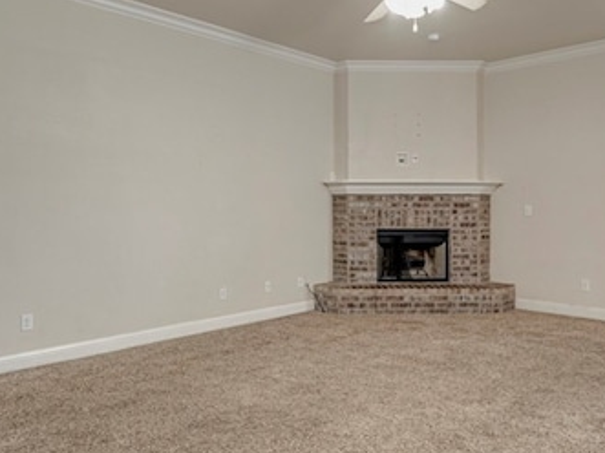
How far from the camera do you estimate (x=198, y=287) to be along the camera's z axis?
17.8 ft

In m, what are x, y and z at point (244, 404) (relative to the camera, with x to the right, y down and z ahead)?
(-0.35, 1.05, 3.52)

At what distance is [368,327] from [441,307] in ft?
3.62

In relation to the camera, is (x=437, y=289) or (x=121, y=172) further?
(x=437, y=289)

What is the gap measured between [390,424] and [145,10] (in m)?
3.79

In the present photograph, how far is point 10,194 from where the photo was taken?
4.12 meters

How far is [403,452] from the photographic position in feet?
9.41

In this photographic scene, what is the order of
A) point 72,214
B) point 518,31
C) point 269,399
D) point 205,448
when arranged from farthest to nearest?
point 518,31 > point 72,214 > point 269,399 > point 205,448

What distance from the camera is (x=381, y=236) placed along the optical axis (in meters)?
6.74

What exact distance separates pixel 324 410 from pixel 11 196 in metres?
2.65

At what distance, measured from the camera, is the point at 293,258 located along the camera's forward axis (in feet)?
20.9

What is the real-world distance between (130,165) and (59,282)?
43.4 inches

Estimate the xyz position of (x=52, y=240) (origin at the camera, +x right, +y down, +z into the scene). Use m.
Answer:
(-1.89, 0.09, 4.37)

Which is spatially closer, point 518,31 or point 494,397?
point 494,397

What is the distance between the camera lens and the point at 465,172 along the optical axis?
6.75 meters

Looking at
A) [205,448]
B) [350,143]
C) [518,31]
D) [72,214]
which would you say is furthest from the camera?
[350,143]

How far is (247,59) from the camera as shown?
19.0 ft

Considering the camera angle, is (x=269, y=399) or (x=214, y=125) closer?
(x=269, y=399)

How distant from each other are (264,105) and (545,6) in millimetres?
2844

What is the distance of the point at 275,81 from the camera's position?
609cm

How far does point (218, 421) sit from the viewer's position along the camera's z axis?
327 centimetres

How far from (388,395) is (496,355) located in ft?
4.39

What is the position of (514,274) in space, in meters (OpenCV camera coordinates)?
(2.43, 0.54, 6.60)
